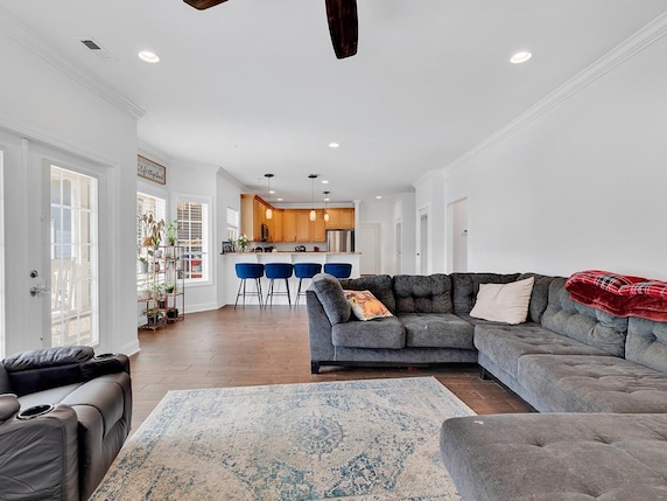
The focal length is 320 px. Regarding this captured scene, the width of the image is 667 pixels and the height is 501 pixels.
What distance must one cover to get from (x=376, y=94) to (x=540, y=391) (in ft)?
9.20

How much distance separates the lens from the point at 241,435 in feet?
6.46

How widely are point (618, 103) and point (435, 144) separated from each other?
7.83 ft

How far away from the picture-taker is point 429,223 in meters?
6.70

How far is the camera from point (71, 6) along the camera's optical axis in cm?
201

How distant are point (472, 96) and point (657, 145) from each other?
1543 millimetres

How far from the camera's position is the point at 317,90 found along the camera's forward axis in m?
3.11

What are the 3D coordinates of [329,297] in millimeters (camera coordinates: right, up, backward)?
(-40, -421, -2923)

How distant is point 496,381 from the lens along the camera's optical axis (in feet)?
9.10

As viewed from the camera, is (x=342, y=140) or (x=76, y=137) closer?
(x=76, y=137)

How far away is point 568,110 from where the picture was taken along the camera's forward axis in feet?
10.1

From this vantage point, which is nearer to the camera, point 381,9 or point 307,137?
point 381,9

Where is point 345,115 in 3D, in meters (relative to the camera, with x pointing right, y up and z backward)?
(0.14, 1.54, -3.70)

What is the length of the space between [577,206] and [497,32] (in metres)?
1.71

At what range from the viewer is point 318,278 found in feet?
9.91

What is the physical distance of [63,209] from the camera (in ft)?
8.97

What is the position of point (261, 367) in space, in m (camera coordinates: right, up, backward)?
(-0.69, -1.12, -3.10)

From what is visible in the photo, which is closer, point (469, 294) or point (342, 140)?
point (469, 294)

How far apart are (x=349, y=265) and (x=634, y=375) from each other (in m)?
4.46

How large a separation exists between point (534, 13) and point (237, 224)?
6427 millimetres

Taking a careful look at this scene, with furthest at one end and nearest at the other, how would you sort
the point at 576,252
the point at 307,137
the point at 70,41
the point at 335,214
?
the point at 335,214, the point at 307,137, the point at 576,252, the point at 70,41

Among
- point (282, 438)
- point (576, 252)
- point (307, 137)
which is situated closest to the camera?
point (282, 438)

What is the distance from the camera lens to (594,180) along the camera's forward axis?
2818 mm
